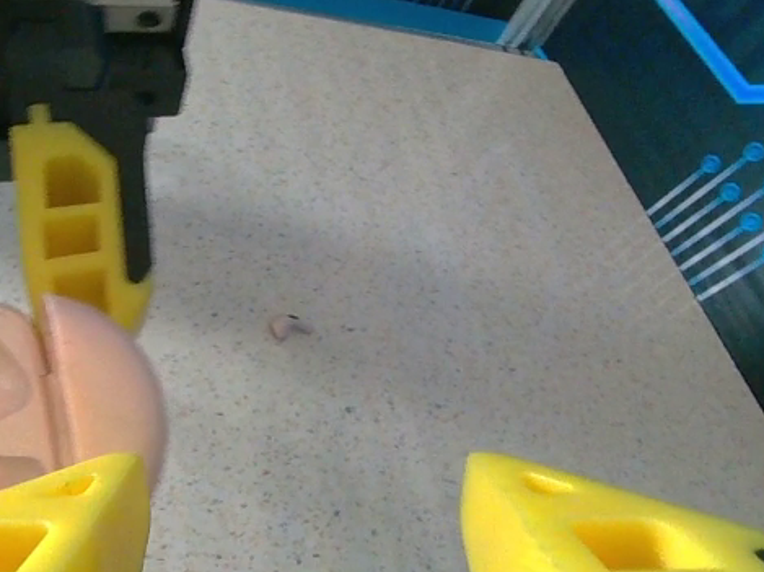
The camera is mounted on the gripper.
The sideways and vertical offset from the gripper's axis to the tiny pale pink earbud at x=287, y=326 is 0.9cm to the left and 18.3cm down.
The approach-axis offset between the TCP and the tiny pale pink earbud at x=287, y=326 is 32.1cm.
